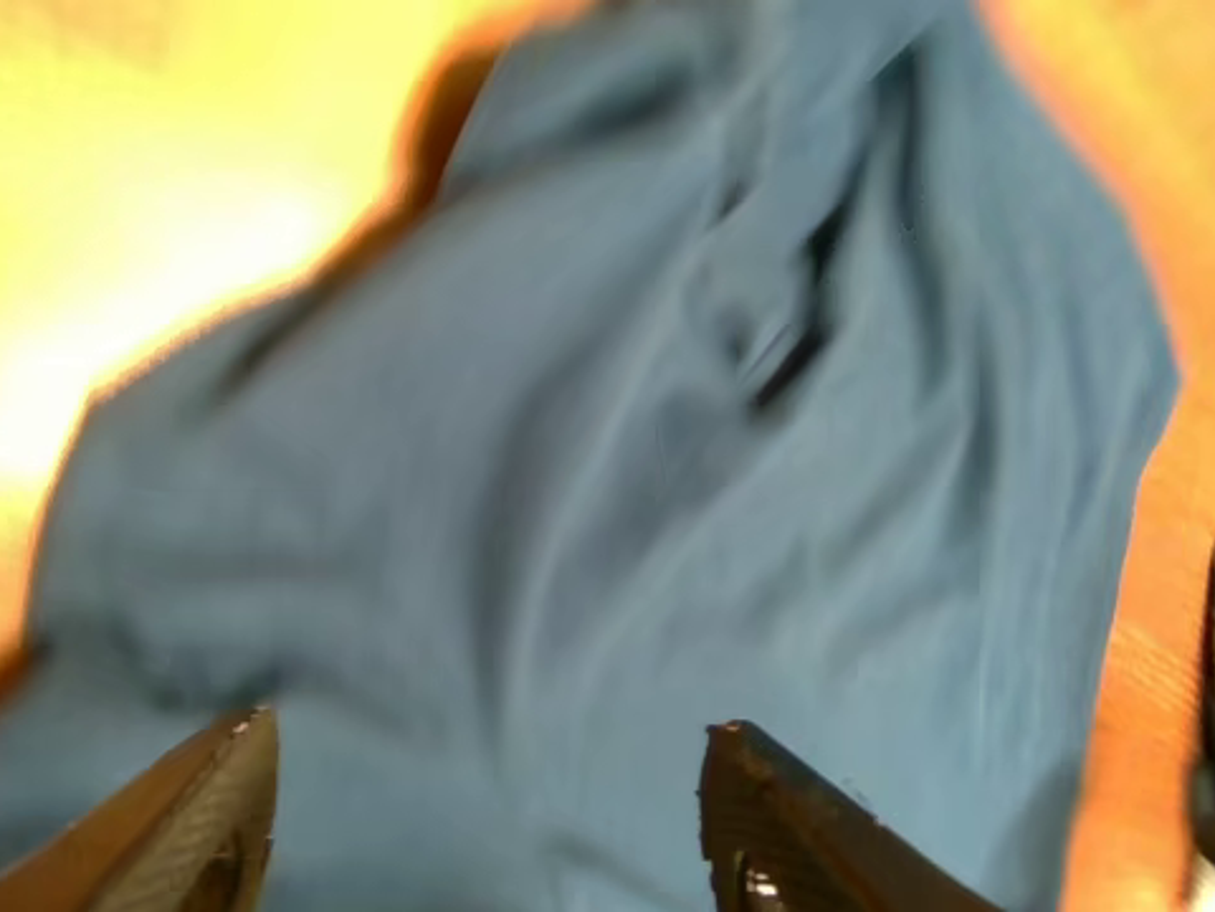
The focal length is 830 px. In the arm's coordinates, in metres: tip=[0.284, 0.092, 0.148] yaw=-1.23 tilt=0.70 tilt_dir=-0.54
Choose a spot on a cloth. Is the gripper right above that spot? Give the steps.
Cloth: at (677, 464)
Spot straight below the gripper: (182, 558)
Error right in the image ≈ 0.192 m
Error up in the image ≈ 0.023 m
Image right, in the arm's axes = (cos(yaw), sin(yaw)) = (cos(-1.23), sin(-1.23)) = (0.334, -0.942)
Image up, in the arm's axes = (-sin(yaw), cos(yaw)) = (0.942, 0.334)
Move = error right × image right + error up × image up = 0.192 × (0.334, -0.942) + 0.023 × (0.942, 0.334) = (0.086, -0.173) m
Goal = tip + move = (0.284, 0.092) + (0.086, -0.173) = (0.370, -0.081) m
Length of the move = √(0.086² + (-0.173)²) = 0.193 m
Lined up (within 0.02 m)? 0.193 ≥ 0.02, so no
